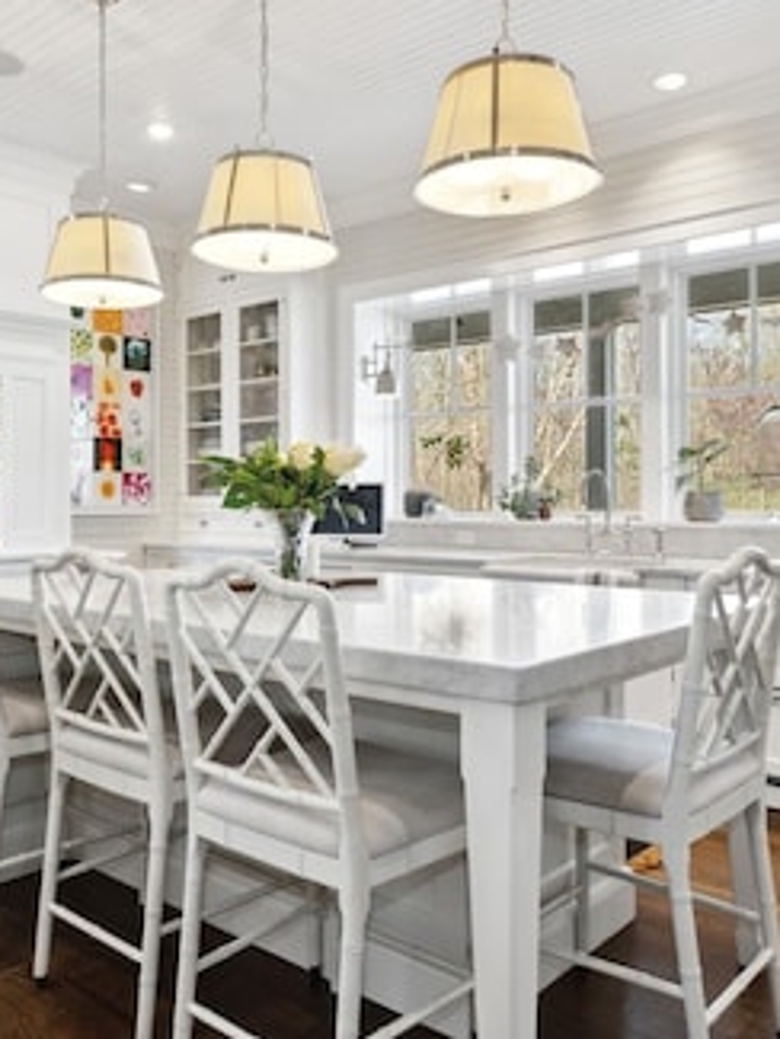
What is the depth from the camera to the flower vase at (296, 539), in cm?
266.1
